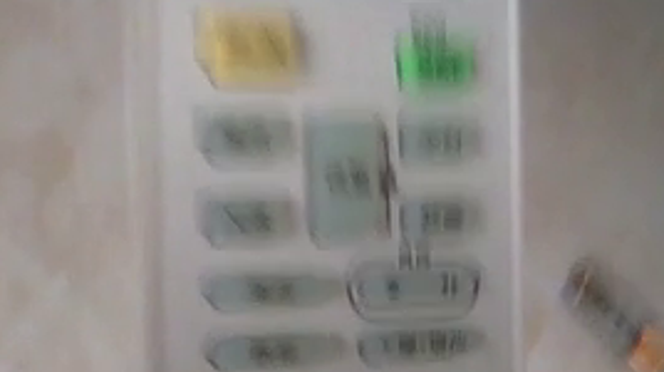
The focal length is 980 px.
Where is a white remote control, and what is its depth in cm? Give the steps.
Location: (325, 45)
Endpoints: (138, 175), (520, 171)
Apparent span = √((520 - 138)² + (175 - 171)²) = 382 px
Actual span ≈ 5.3 cm
Distance = focal length × actual span / apparent span = 980 × 5.3 / 382 = 13.6 cm
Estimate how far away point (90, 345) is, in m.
0.355
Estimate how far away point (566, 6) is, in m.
0.361
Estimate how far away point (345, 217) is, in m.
0.129
